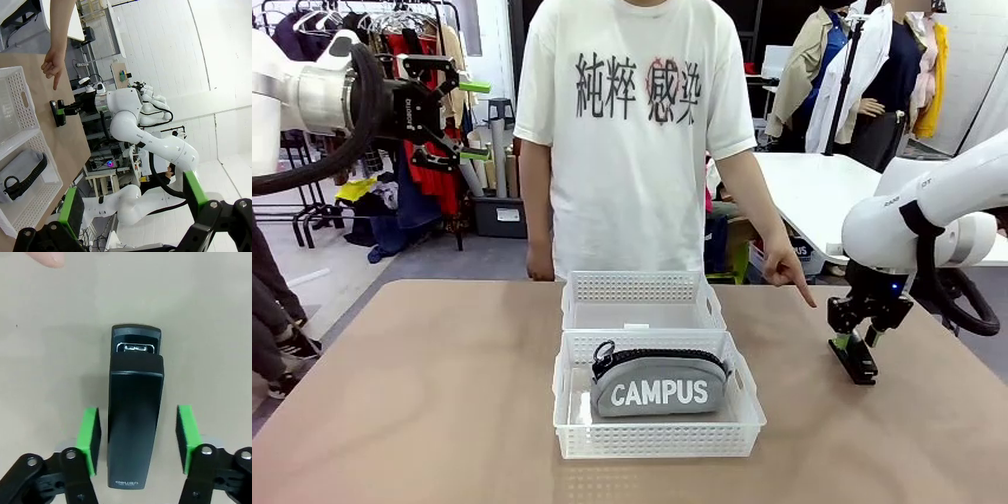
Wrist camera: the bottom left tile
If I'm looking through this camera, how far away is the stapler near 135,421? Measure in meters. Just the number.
0.137

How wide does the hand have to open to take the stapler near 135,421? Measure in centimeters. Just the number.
2.7

